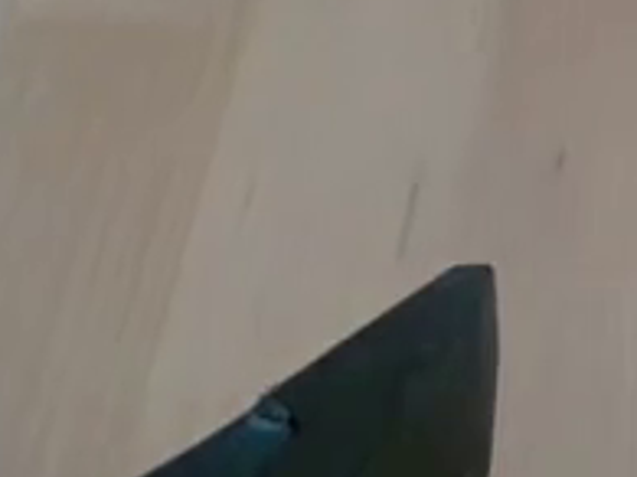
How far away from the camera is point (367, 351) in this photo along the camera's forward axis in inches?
3.44

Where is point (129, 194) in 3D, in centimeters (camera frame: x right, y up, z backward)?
(-3.1, 0.8, -19.4)

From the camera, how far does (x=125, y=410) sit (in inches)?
6.94

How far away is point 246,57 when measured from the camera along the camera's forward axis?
0.661 ft

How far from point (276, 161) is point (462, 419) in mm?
105

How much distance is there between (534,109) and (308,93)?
41 millimetres

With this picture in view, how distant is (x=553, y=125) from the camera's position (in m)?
0.182

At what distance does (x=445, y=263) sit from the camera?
6.88 inches

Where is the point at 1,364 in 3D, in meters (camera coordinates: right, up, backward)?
(-0.047, -0.019, -0.184)

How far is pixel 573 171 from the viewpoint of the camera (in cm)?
17.7

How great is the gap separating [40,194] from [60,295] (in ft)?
0.066

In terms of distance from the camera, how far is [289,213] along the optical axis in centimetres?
18.5

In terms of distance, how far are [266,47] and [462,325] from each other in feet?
0.396

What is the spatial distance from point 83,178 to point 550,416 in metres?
0.090

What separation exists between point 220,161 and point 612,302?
0.236ft

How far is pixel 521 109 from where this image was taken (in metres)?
0.185

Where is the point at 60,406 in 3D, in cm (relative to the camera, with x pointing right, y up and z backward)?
(-3.7, -2.5, -17.9)

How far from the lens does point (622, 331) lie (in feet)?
0.535
